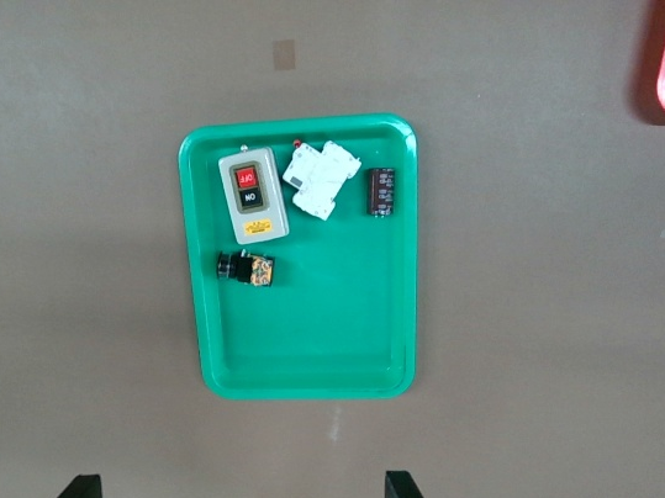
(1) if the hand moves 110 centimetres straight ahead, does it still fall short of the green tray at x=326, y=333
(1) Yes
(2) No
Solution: 2
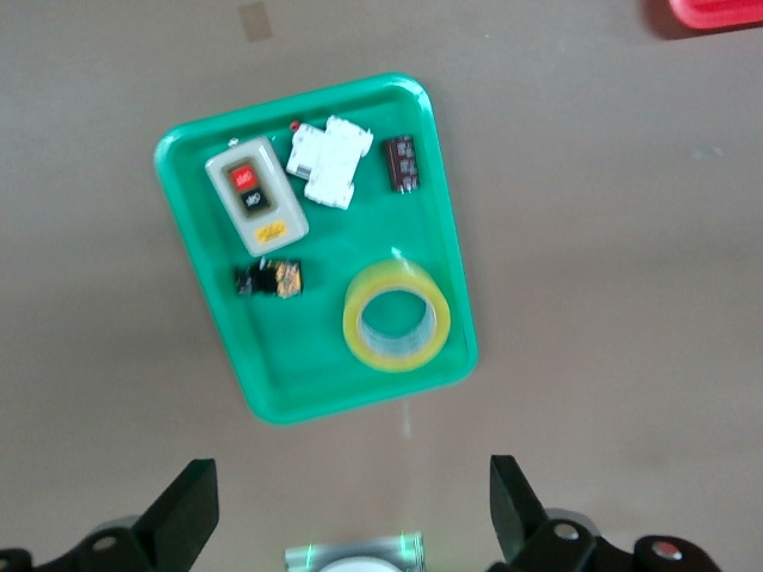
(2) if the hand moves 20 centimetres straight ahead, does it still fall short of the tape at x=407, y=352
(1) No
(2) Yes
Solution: 2
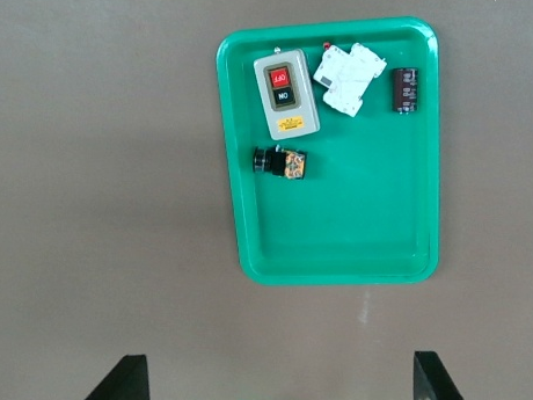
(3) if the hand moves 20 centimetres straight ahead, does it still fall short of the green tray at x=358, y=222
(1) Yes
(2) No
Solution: 1
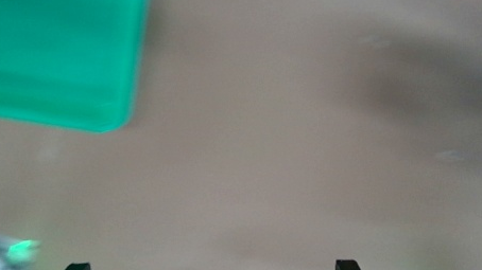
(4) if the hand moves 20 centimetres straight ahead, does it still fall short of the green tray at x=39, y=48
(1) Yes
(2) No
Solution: 1
